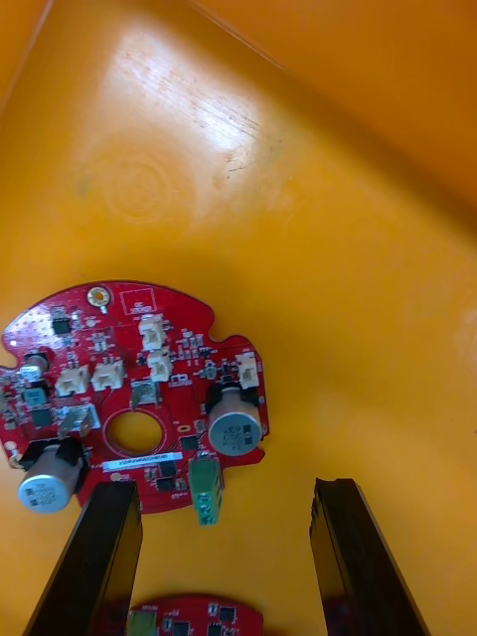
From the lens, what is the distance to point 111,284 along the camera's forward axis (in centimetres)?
11.4

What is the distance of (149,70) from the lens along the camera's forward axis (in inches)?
4.61

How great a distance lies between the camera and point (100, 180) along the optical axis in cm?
12.3

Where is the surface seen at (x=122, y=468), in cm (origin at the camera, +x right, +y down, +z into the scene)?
(-3.7, 5.7, 13.7)

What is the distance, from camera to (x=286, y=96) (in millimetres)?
120

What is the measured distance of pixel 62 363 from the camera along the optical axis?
0.399ft

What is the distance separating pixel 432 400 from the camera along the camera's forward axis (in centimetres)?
14.1

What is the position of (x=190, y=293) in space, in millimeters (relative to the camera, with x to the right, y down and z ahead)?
(-13, -5, 130)

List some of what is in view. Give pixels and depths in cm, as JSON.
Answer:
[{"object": "round red circuit board", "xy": [128, 398], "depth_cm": 12.7}]

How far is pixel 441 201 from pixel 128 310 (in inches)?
4.21

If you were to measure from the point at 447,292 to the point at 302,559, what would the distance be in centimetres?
11.6

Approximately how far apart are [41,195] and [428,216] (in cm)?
12.6

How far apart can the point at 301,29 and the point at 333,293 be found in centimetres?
8.2

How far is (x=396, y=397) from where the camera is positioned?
0.461ft

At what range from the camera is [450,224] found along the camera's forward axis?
0.129 m
